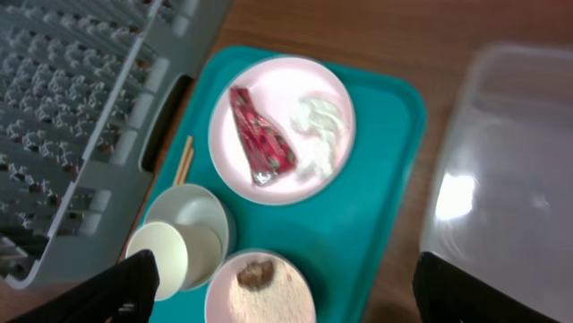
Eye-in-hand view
I need to know which is nearer the camera, pixel (542,202) or pixel (41,269). -> pixel (542,202)
I'd like the distance from the camera to the white tissue at (320,143). Measure in centimetres. -> 34.5
What's the length of the vector from the white tissue at (320,143) to pixel (513,164) (centimetres)? -> 19.6
How long would a straight line from pixel (41,269) to pixel (55,19) be (centimetres)? -> 42.9
Can you see whether pixel (55,19) or pixel (456,263) is farther from the camera? -> pixel (55,19)
Please report the distance between the lens and pixel (13,226). Measure in centimetres. -> 43.4
